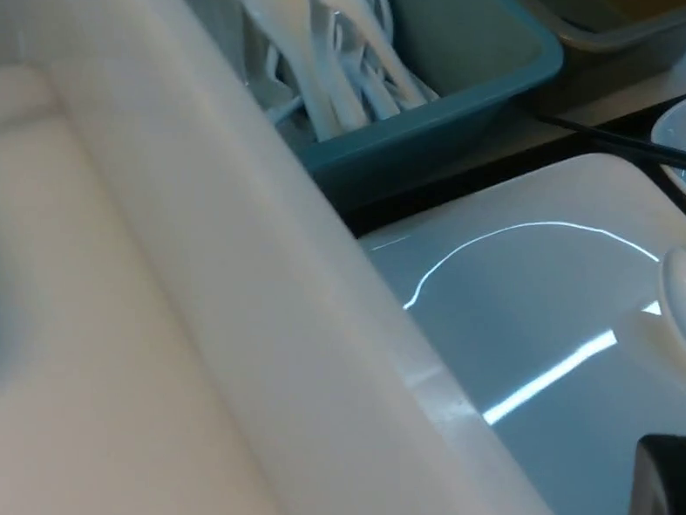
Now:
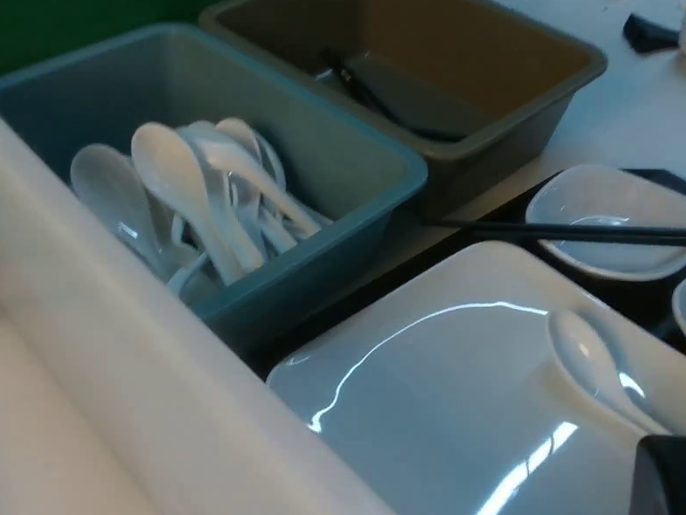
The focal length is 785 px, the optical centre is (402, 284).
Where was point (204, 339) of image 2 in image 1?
[315, 193]
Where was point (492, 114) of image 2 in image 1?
[624, 14]
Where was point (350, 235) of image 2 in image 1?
[471, 112]
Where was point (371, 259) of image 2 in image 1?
[473, 146]
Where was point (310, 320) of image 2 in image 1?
[397, 199]
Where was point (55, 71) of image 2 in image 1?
out of view
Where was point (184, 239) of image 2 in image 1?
[278, 76]
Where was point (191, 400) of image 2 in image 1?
[289, 261]
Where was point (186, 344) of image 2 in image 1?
[293, 194]
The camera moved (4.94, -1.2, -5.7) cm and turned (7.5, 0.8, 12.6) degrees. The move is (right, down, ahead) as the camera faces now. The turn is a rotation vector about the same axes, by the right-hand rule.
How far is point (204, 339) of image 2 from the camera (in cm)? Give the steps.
In image 1: (315, 193)
Lens distortion: small
Corrected for the turn = (315, 193) rotated by (-7.5, -0.8, -12.6) degrees = (298, 318)
Disparity in x = 298 - 204 = 94 px
Pixels from centre = 298 - 402 = -104 px
Depth = (focal length * move right - pixels from centre * move ahead) / disparity = (785 * 4.94 - (-104) * (-5.7)) / 94 = (3877.9 - 592.8) / 94 = 3285.1 / 94 = 34.9 cm
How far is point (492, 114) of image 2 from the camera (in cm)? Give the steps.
In image 1: (624, 14)
Lens distortion: small
Corrected for the turn = (624, 14) rotated by (-7.5, -0.8, -12.6) degrees = (553, 86)
Disparity in x = 553 - 492 = 61 px
Pixels from centre = 553 - 402 = 151 px
Depth = (focal length * move right - pixels from centre * move ahead) / disparity = (785 * 4.94 - 151 * (-5.7)) / 61 = (3877.9 - (-860.7)) / 61 = 4738.6 / 61 = 77.7 cm
